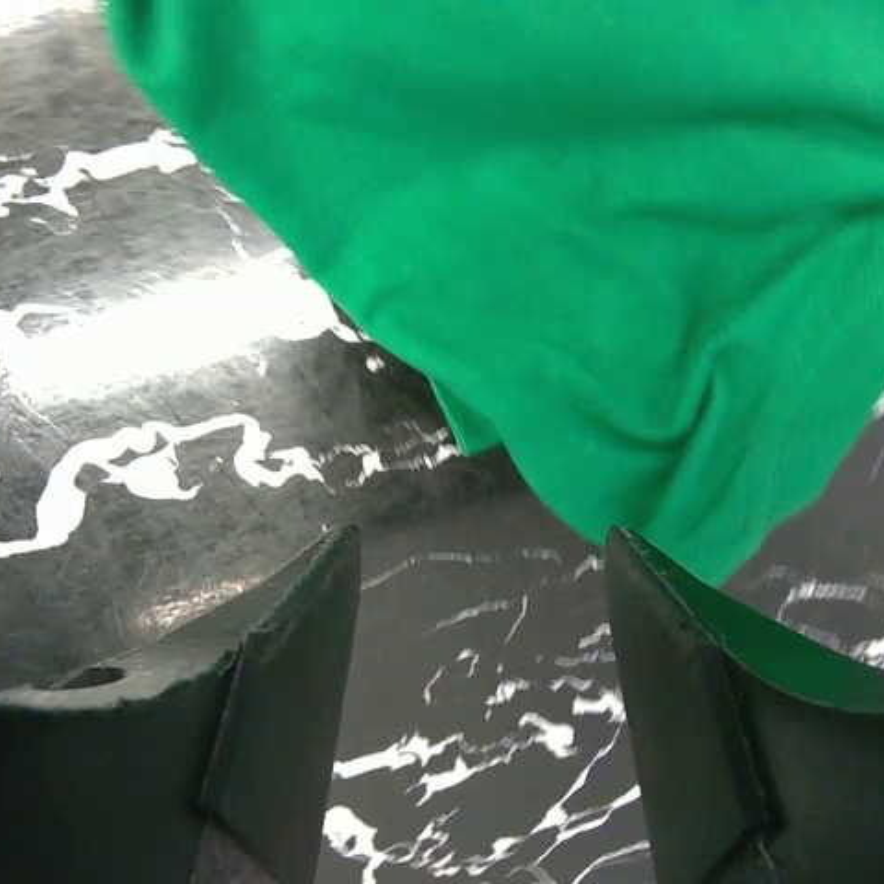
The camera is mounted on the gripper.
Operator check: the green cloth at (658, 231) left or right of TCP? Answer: right
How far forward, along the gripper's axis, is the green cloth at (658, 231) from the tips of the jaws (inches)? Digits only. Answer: 3.0
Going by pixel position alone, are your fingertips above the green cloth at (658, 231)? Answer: no
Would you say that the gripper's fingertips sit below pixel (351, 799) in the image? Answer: no
